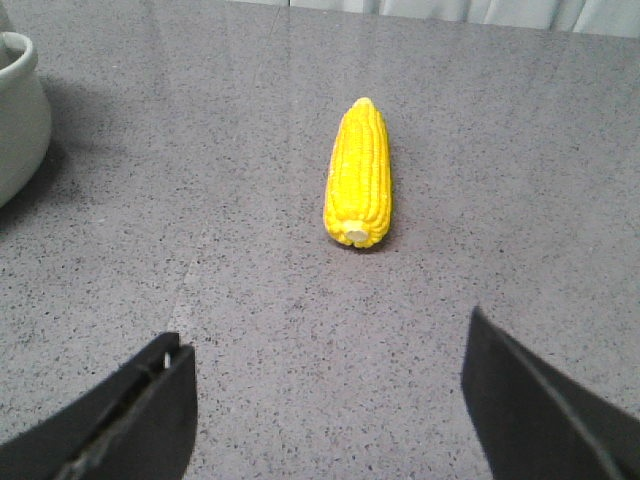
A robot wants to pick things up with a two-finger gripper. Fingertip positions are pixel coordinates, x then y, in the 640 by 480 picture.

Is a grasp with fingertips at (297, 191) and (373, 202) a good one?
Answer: No

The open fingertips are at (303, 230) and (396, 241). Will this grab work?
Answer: No

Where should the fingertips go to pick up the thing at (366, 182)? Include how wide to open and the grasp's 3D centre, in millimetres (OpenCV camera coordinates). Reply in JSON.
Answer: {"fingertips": [[318, 166], [398, 175]], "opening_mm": 70, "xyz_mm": [36, -50, 426]}

